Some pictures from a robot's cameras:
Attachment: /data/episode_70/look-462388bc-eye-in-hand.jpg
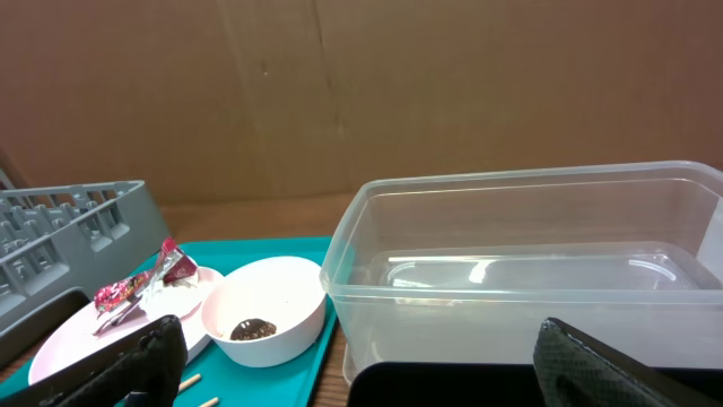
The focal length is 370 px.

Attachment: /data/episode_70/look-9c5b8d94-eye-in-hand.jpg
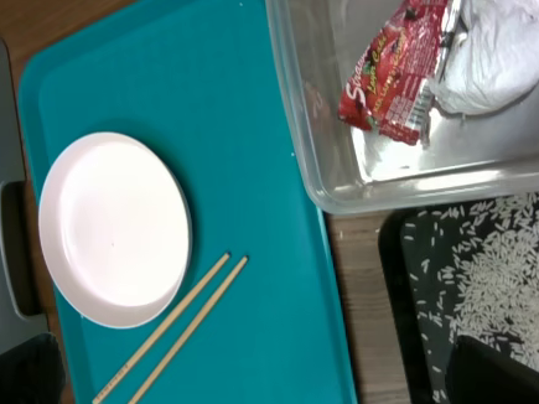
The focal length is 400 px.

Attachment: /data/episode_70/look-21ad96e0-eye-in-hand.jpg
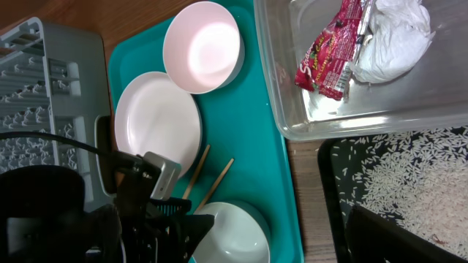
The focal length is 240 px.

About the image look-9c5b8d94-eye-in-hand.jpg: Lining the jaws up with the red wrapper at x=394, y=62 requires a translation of 4 inches right and 2 inches up.
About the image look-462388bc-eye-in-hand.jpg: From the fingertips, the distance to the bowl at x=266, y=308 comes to 12 inches.
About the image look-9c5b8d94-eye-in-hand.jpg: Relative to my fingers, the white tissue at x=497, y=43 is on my right.
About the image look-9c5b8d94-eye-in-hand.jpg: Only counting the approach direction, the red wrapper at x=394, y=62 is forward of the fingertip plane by 8 inches.
